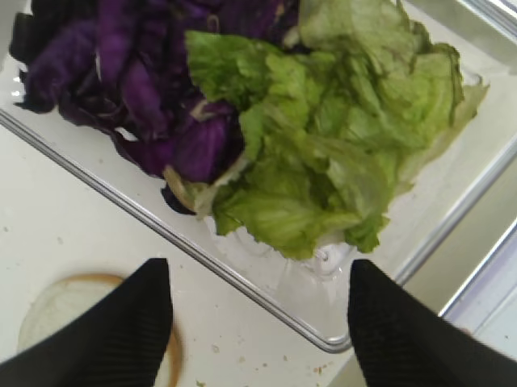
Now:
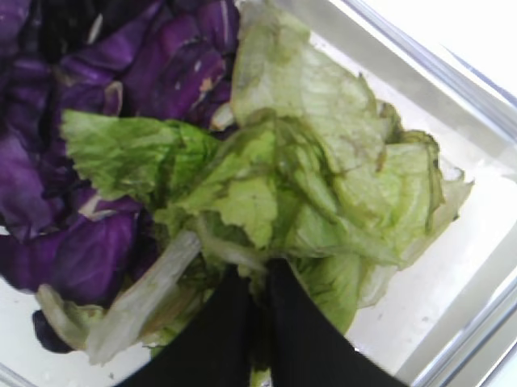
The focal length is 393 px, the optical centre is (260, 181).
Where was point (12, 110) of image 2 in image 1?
[143, 39]
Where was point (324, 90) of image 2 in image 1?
[368, 10]
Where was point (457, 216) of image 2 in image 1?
[476, 113]
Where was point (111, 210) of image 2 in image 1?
[212, 113]
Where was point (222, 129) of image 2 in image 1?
[291, 47]
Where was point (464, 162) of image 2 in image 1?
[481, 69]
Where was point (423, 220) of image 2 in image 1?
[447, 114]
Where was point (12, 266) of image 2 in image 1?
[140, 159]
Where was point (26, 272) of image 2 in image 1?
[150, 163]
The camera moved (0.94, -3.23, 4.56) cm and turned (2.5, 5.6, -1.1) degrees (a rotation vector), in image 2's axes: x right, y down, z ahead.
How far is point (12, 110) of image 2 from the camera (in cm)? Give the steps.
Match in image 1: (143, 39)
Lens distortion: small
Without the rotation = (143, 39) rotated by (-2.5, -5.6, 1.1) degrees = (105, 51)
Disparity in x = 105 − 12 = 93 px
Pixels from centre = 105 − 260 = -155 px
Depth = (focal length × move right − pixels from centre × move ahead) ÷ disparity = (393 × 0.94 − (-155) × 4.56) ÷ 93 = (369.42 − (-706.8)) ÷ 93 = 1076.22 ÷ 93 = 11.6 cm
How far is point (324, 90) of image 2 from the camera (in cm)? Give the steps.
Match in image 1: (368, 10)
Lens distortion: small
Without the rotation = (368, 10) rotated by (-2.5, -5.6, 1.1) degrees = (329, 35)
Disparity in y = 35 − 90 = -55 px
Pixels from centre = 35 − 181 = -146 px
Depth = (focal length × move down − pixels from centre × move ahead) ÷ disparity = (393 × (-3.23) − (-146) × 4.56) ÷ (-55) = (-1269.39 − (-665.76)) ÷ (-55) = -603.63 ÷ (-55) = 11.0 cm
